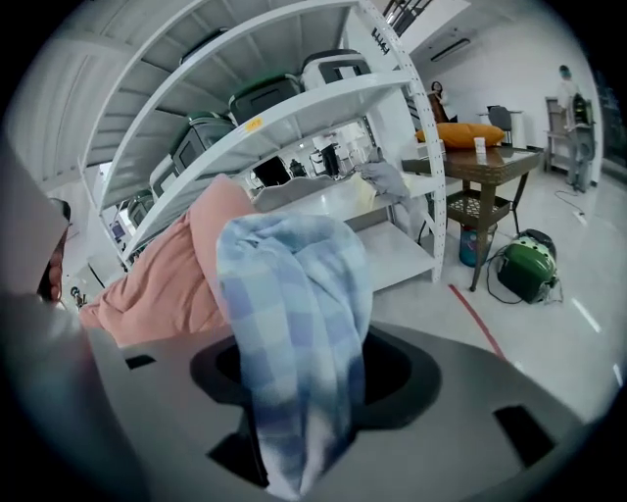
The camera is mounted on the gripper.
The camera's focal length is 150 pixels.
Measure the straight-line distance from point column 240, row 213 to point column 375, row 225.
Options: 114.4 cm | 207.9 cm
114.4 cm
Determine the distance from point column 405, row 273 to point column 219, row 136.
Options: 51.0 cm | 457.1 cm | 106.0 cm | 220.1 cm
106.0 cm
depth of point column 219, row 136
Options: 44.8 cm | 22.4 cm | 11.2 cm | 89.5 cm
44.8 cm
What's the depth of point column 240, row 213 in this frame?
Options: 21.5 cm | 31.0 cm | 15.0 cm
21.5 cm
Estimate the extra distance from the camera to point column 351, row 171 compared with point column 218, row 136.
Options: 49.9 cm | 317.0 cm | 92.4 cm | 171.2 cm
317.0 cm
Measured from the camera, is point column 408, row 163 farther than point column 375, row 225?
Options: No | Yes
No
From the camera, how far is point column 405, row 273?
Options: 150.5 cm | 691.2 cm | 70.2 cm | 322.5 cm
70.2 cm
Estimate the true distance between point column 351, row 171 and point column 408, row 163.
Options: 331.8 cm | 478.8 cm
331.8 cm
